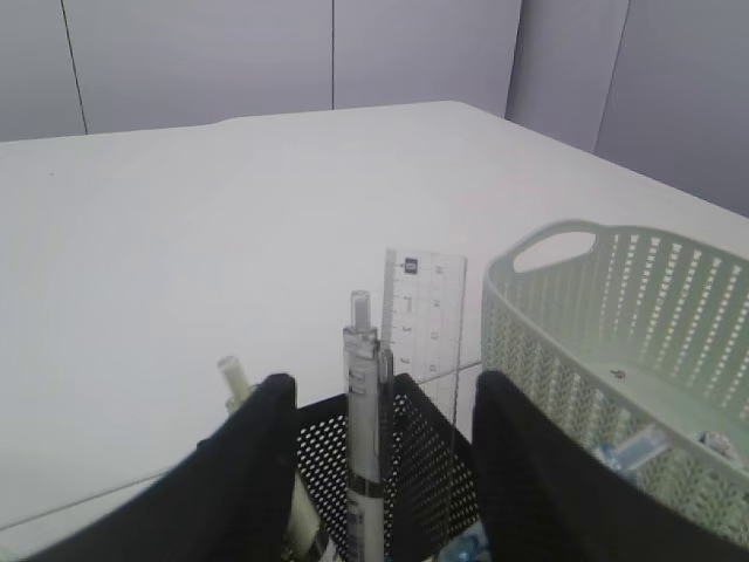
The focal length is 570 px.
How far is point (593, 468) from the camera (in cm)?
8.2
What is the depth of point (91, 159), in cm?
66.3
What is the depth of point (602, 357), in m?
0.380
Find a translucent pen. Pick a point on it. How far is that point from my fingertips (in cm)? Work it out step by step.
Where the fingertips would meet: at (385, 413), depth ≈ 12.0 cm
Translucent pen: at (359, 409), depth ≈ 17.5 cm
Forward = object depth - fingertip depth = 17.5 - 12.0 = 5.5 cm
Right of the fingertips ≈ -0.7 cm
Down from the fingertips ≈ 1.3 cm
Distance = √(forward² + right² + down²) = √(5.5² + (-0.7)² + 1.3²) = 5.7 cm
